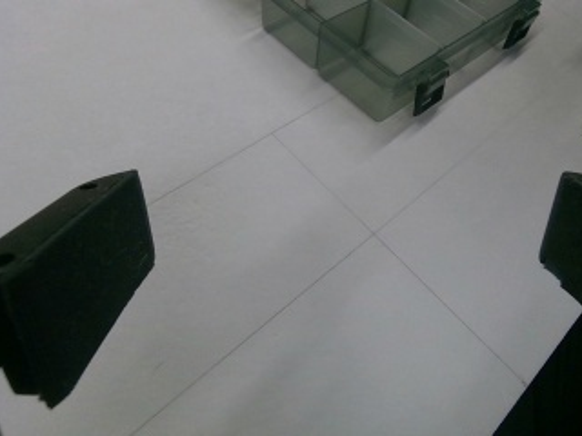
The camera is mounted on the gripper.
Measure how far the spot at pixel <550, 69> and the spot at pixel <466, 371> are from each other. (in centimetres) Answer in a sentence.
It's about 25.8 cm.
10 cm: is the spot at pixel <168, 29> farther than that from the camera? Return a boolean.
True
Any idea how far the spot at pixel <441, 73> is from the spot at pixel <304, 108> (centimetres)? Tell me briefly.
Best guess: 9.1 cm.
For this image, determine the depth of the spot at pixel <317, 20>. (in centimetres) Answer in a sentence.
Its depth is about 24.7 cm.
Estimate the distance between the camera and the spot at pixel <304, 108>. (in centimetres) Tell me briefly.
About 26.7 cm from the camera.
Which of the two, the spot at pixel <550, 69> or the spot at pixel <441, 73>, is further from the camera? Answer in a sentence.
The spot at pixel <550, 69> is farther.
How far is the spot at pixel <317, 20> to the spot at pixel <268, 289> (centimetres)? Tell me briefly.
Straight line: 16.9 cm.
